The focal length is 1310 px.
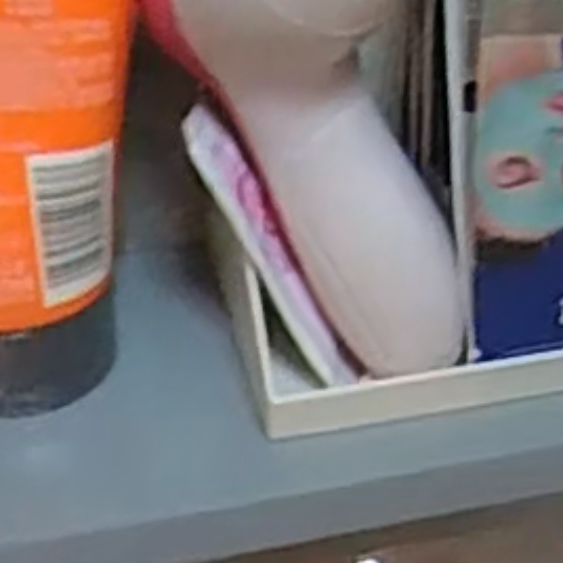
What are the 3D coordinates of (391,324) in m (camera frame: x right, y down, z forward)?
(0.026, 0.010, 0.308)

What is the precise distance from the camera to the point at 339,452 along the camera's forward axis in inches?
12.21

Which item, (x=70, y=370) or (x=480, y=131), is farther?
(x=70, y=370)

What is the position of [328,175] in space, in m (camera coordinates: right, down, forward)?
(0.011, -0.024, 0.295)

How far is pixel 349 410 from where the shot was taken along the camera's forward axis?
311 mm

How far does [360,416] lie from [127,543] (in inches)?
2.42

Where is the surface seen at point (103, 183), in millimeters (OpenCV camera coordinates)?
(-38, -21, 291)

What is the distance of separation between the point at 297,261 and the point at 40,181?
0.060m

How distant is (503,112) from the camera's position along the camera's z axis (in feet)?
0.937

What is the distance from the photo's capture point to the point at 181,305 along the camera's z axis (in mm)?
364

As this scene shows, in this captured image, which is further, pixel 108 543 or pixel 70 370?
pixel 70 370

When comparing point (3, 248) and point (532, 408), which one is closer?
point (3, 248)

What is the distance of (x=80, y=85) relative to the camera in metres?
0.278

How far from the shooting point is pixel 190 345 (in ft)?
1.172

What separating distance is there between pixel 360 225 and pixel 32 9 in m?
0.085

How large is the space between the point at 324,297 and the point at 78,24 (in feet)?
0.270

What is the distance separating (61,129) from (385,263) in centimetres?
7.9

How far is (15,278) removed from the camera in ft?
0.956

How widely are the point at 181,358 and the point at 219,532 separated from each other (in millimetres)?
63

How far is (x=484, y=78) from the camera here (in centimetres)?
28.1

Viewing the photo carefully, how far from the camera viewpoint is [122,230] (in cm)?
36.9
